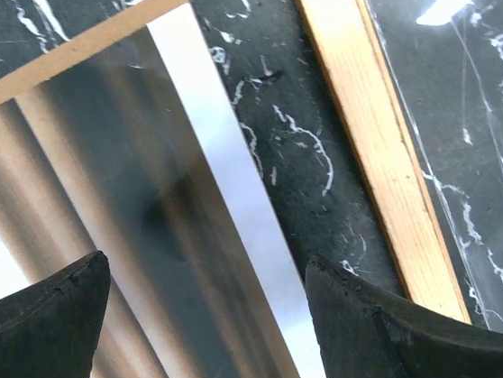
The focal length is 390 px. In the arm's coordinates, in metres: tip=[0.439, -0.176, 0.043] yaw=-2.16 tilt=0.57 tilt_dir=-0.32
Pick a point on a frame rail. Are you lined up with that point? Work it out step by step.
Frame rail: pixel (388, 157)
Spot straight below the gripper: (213, 242)
Gap right in the image ≈ 0.060 m
Gap up in the image ≈ 0.043 m
Image right, in the arm's axes = (cos(yaw), sin(yaw)) = (cos(-2.16), sin(-2.16)) = (-0.556, -0.831)
Image up, in the arm's axes = (-sin(yaw), cos(yaw)) = (0.831, -0.556)
Move = gap right × image right + gap up × image up = 0.060 × (-0.556, -0.831) + 0.043 × (0.831, -0.556) = (0.002, -0.074) m
Target = tip + move = (0.439, -0.176) + (0.002, -0.074) = (0.441, -0.250) m
Distance to move = √(0.002² + (-0.074)²) = 0.074 m
Lined up (within 0.02 m)? 0.074 ≥ 0.02, so no
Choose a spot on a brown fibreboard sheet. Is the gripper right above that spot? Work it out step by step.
Brown fibreboard sheet: pixel (17, 80)
Spot straight below the gripper: (213, 242)
Gap right in the image ≈ -0.081 m
Gap up in the image ≈ 0.065 m
Image right, in the arm's axes = (cos(yaw), sin(yaw)) = (cos(-2.16), sin(-2.16)) = (-0.556, -0.831)
Image up, in the arm's axes = (-sin(yaw), cos(yaw)) = (0.831, -0.556)
Move = gap right × image right + gap up × image up = -0.081 × (-0.556, -0.831) + 0.065 × (0.831, -0.556) = (0.099, 0.031) m
Target = tip + move = (0.439, -0.176) + (0.099, 0.031) = (0.538, -0.145) m
Distance to move = √(0.099² + 0.031²) = 0.104 m
Lined up (within 0.02 m)? 0.104 ≥ 0.02, so no
